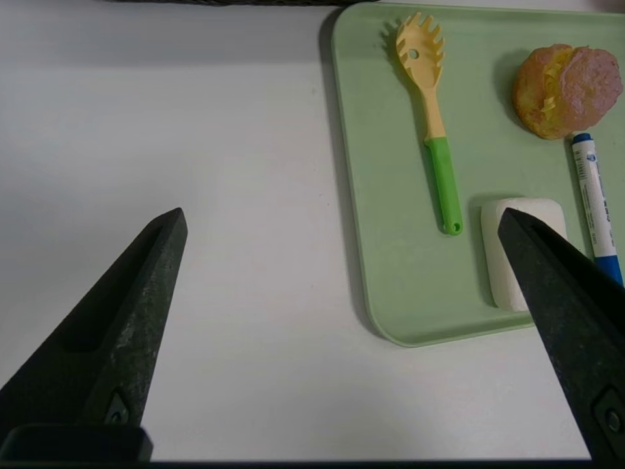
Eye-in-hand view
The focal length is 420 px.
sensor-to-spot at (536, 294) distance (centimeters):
11
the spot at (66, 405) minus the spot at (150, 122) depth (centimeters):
-23
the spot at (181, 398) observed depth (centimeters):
28
